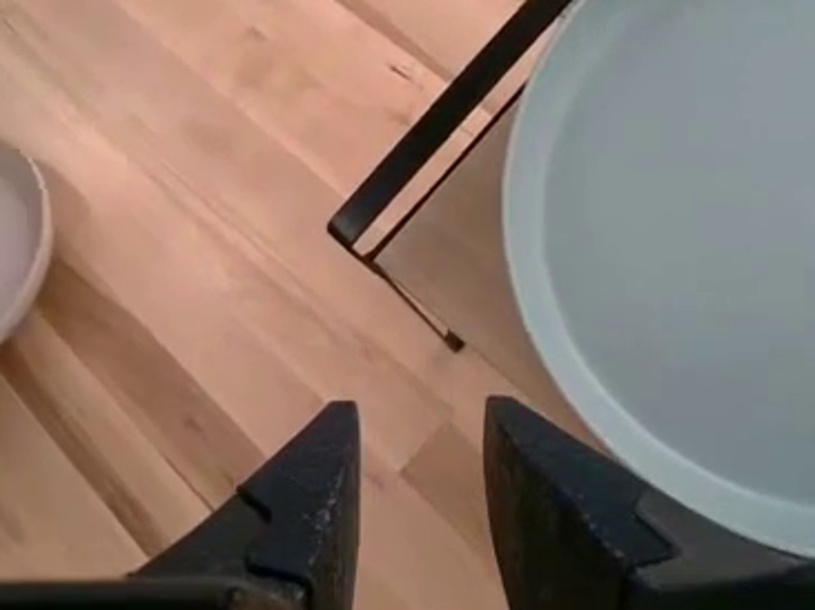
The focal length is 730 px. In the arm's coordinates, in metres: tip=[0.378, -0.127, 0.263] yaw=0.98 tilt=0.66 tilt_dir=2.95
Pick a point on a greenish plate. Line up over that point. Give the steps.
Greenish plate: pixel (787, 217)
Going straight down, the gripper lands at: (532, 468)
Error right in the picture ≈ 0.087 m
Error up in the picture ≈ 0.069 m
Picture right, in the arm's axes = (cos(yaw), sin(yaw)) = (cos(0.98), sin(0.98)) = (0.557, 0.830)
Picture up, in the arm's axes = (-sin(yaw), cos(yaw)) = (-0.830, 0.557)
Move = error right × picture right + error up × picture up = 0.087 × (0.557, 0.830) + 0.069 × (-0.830, 0.557) = (-0.009, 0.111) m
New position = tip + move = (0.378, -0.127) + (-0.009, 0.111) = (0.369, -0.016) m
Length of the move = √((-0.009)² + 0.111²) = 0.111 m
Lined up to begin with (within 0.02 m)? 0.111 ≥ 0.02, so no
